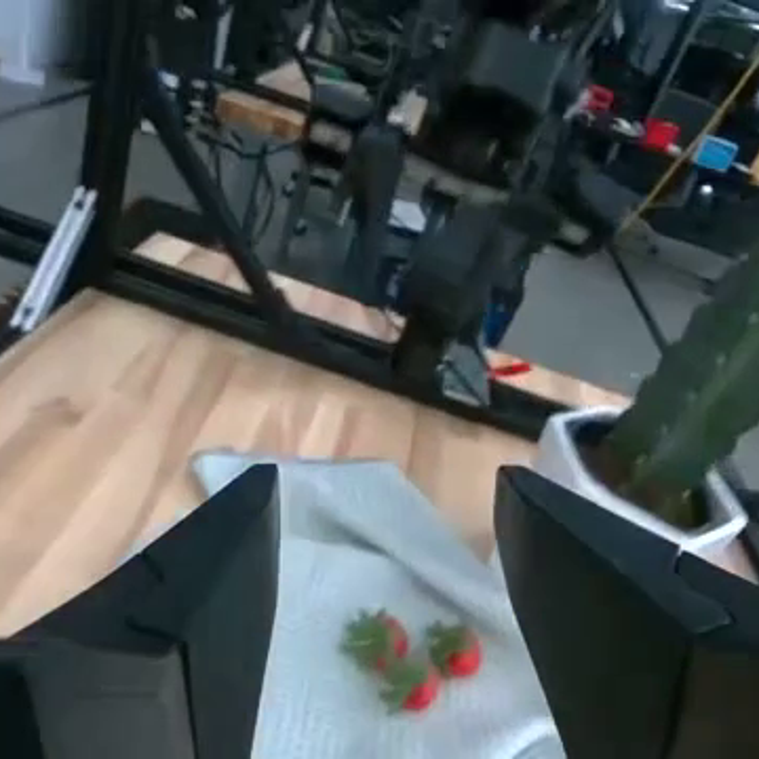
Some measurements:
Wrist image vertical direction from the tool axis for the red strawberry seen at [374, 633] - Down
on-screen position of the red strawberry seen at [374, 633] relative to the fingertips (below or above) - Below
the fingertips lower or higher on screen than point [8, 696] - Higher
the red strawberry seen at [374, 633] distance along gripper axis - 25.5 centimeters
